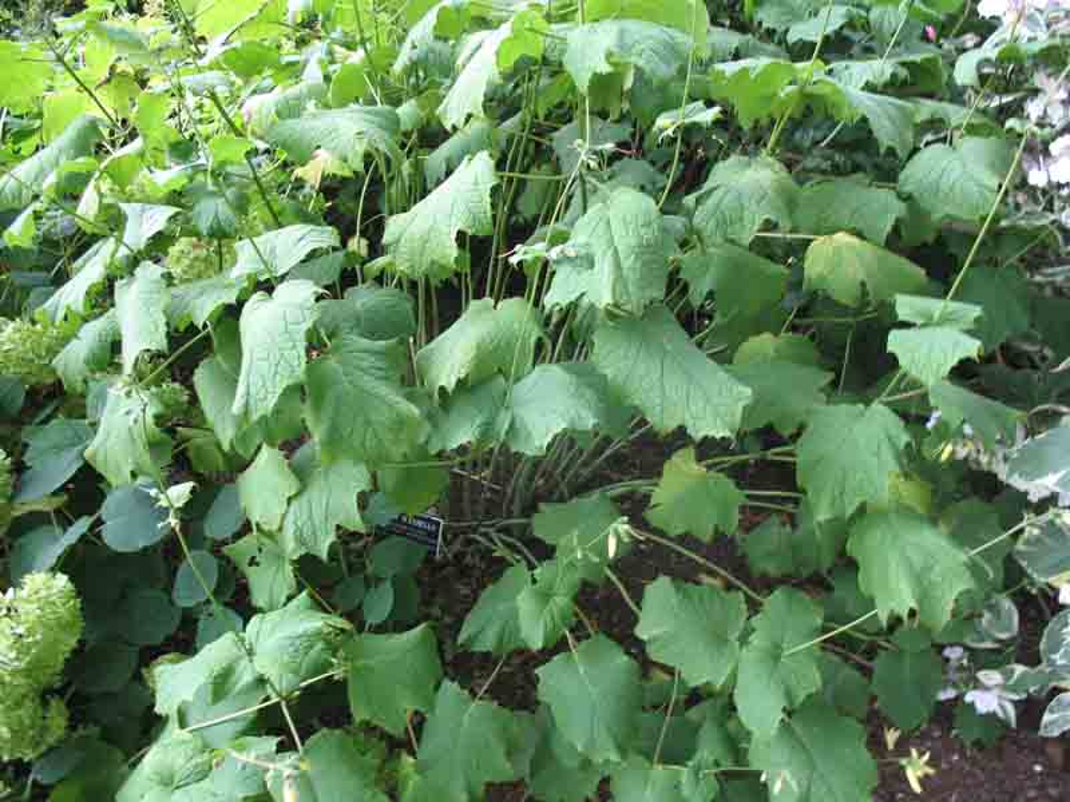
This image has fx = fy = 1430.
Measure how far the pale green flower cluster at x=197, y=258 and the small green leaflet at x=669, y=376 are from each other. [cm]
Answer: 65
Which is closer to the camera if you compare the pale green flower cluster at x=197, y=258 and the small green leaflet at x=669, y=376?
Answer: small green leaflet
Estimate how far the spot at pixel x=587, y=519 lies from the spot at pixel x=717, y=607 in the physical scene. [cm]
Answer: 19
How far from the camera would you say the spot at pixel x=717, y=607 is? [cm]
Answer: 156
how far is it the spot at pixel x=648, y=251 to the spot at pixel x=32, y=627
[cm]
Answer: 81
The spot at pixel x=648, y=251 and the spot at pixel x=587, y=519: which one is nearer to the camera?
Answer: spot at pixel x=648, y=251
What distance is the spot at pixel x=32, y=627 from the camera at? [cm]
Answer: 160
